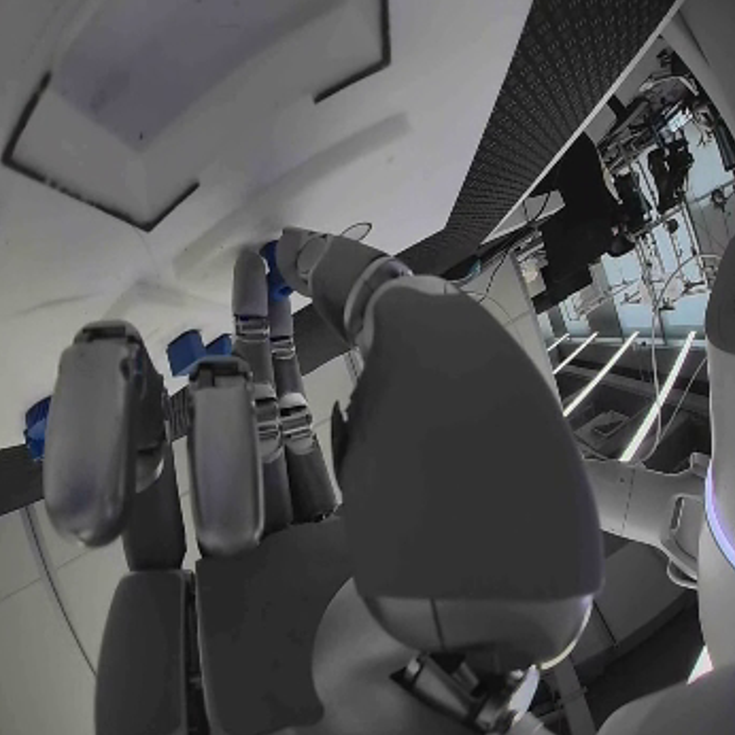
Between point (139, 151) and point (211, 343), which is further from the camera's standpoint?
point (211, 343)

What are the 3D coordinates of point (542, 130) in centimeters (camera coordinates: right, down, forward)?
(12.9, -13.4, 15.7)

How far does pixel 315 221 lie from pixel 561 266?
49.81 inches

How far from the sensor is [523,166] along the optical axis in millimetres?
213

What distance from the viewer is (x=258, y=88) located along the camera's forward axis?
0.145 ft

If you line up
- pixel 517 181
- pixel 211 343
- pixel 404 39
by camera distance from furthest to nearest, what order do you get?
pixel 517 181 > pixel 211 343 > pixel 404 39

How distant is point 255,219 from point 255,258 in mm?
22

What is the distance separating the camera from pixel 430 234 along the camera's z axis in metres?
0.253

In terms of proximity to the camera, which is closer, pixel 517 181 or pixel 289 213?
pixel 289 213

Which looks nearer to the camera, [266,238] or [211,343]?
[266,238]

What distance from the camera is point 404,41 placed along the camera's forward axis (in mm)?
61

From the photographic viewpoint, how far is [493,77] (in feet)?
0.291

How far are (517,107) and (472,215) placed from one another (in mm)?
166

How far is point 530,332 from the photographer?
1352mm

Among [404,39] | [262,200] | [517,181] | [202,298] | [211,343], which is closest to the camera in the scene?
[404,39]

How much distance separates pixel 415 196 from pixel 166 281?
5.50 inches

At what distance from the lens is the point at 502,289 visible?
52.60 inches

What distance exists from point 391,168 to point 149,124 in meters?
0.105

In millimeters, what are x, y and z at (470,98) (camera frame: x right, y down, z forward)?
(46, -90, 97)

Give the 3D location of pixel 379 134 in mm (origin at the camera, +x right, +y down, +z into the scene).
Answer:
(6, -70, 94)

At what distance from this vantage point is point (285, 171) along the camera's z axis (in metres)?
0.086

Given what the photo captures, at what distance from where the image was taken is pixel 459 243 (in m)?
0.381

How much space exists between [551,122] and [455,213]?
113mm
